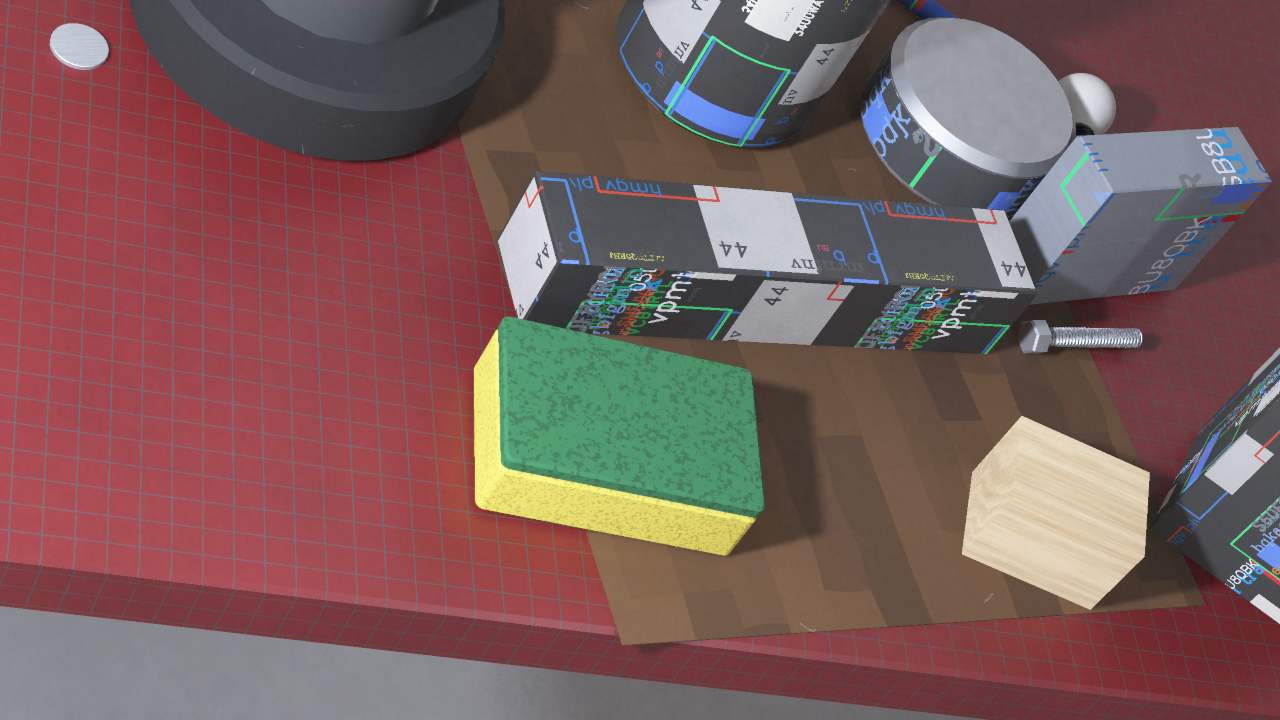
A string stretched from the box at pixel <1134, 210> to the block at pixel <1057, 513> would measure 145 mm.
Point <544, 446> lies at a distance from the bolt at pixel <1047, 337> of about 249 mm.
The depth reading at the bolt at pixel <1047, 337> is 961 mm.
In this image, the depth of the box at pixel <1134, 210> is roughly 950 mm.
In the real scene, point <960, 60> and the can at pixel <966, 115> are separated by 31 mm, point to point.
